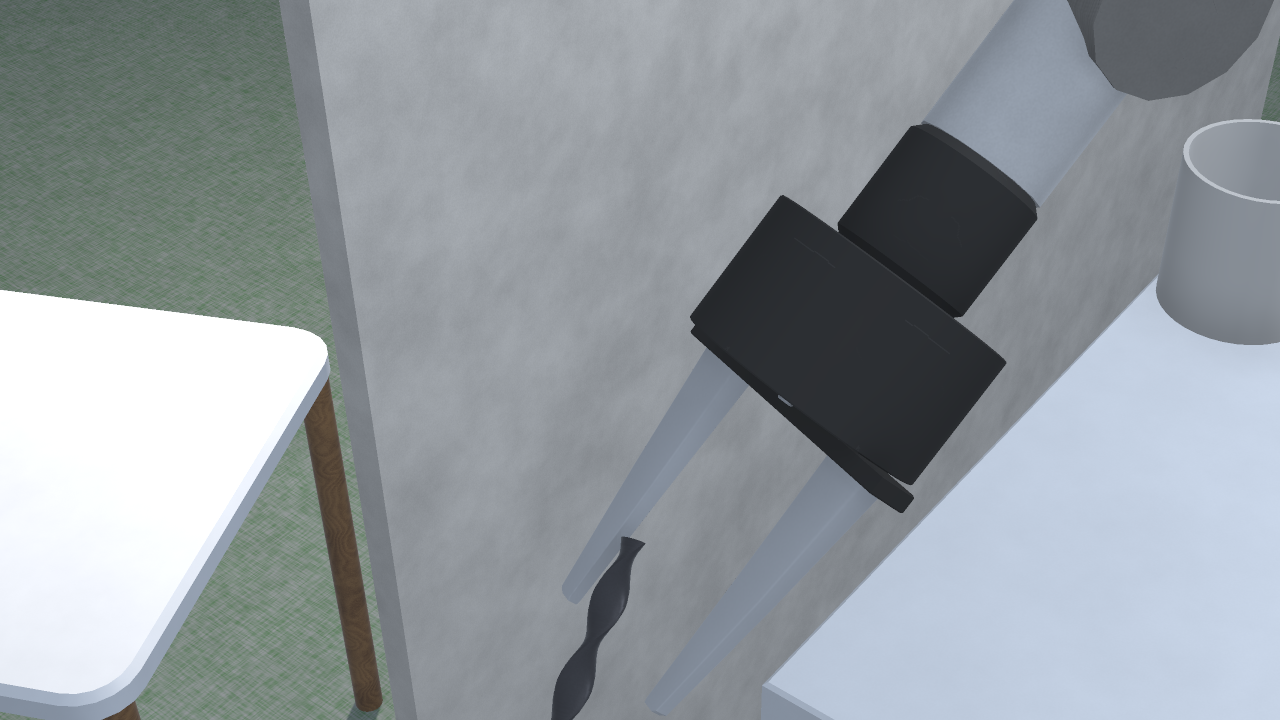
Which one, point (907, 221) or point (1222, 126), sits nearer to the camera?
point (907, 221)

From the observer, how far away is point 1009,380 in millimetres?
1617

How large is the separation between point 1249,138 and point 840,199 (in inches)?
11.54

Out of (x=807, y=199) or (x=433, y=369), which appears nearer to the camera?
(x=433, y=369)

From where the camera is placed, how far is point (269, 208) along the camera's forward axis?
252.8cm

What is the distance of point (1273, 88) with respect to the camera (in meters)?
2.740

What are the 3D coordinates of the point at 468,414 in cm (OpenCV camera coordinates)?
(-9.3, 3.0, 94.8)

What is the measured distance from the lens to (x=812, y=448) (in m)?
1.324

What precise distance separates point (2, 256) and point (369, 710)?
1038 mm

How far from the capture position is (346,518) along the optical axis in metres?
1.622

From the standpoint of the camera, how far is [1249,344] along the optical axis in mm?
985

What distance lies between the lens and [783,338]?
470 mm

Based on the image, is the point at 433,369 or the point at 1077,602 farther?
the point at 433,369

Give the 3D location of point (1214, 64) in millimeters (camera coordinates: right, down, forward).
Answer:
(160, -82, 485)

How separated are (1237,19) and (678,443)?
200 mm

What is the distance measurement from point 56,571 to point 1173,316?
81.8cm

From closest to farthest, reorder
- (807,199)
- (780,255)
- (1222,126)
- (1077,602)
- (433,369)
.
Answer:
1. (780,255)
2. (1077,602)
3. (433,369)
4. (1222,126)
5. (807,199)

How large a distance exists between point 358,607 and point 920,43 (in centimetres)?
81.3

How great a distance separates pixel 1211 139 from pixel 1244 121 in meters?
0.021

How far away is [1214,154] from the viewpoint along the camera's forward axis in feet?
3.296

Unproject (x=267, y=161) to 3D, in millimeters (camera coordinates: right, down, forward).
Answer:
(-562, -299, 2631)

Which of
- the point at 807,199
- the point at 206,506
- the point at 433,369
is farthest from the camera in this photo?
the point at 206,506

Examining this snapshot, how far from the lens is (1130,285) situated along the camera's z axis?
5.907 feet
